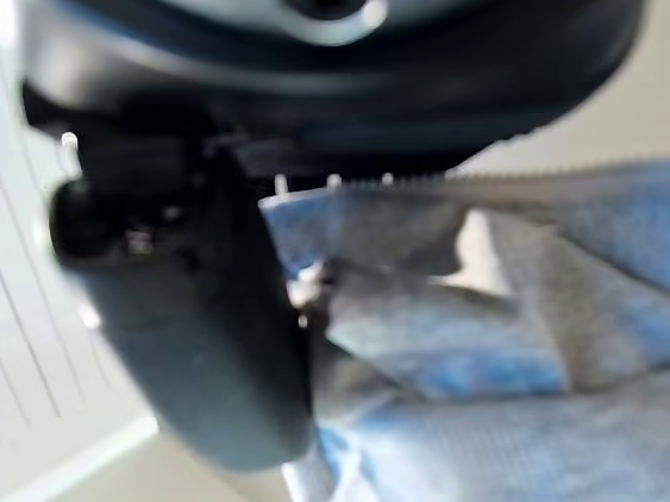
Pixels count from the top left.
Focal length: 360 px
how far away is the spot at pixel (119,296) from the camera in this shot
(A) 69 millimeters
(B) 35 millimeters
A
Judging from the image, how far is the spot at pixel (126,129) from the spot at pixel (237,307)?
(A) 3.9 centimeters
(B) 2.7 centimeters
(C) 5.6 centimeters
A
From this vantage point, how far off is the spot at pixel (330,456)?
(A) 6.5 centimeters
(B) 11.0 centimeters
B
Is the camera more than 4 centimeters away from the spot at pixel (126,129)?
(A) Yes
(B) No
A
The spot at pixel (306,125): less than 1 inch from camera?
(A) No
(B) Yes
A
